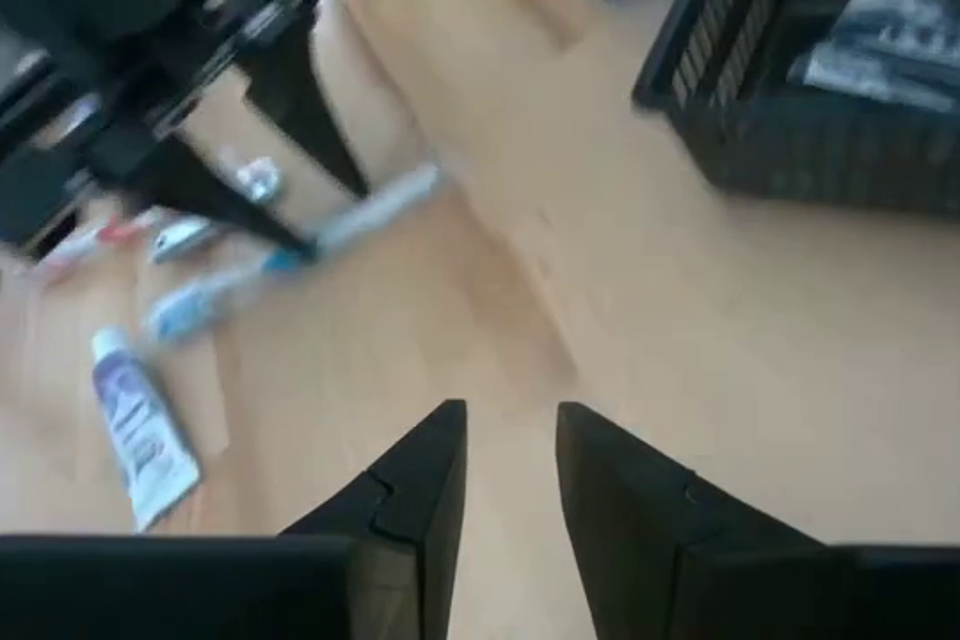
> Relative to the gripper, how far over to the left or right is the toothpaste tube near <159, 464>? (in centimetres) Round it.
Close to 14 centimetres left.
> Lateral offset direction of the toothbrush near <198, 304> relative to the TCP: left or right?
Left, I think.
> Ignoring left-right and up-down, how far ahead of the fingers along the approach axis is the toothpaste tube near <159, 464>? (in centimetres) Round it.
Roughly 11 centimetres ahead of the tips.
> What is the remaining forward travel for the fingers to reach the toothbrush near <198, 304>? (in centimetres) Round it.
Close to 17 centimetres.
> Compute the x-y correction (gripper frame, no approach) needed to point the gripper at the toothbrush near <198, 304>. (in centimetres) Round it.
You'd move 14 centimetres left and 3 centimetres down.
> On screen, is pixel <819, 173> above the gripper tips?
Yes.
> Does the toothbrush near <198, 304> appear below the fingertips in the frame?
No.
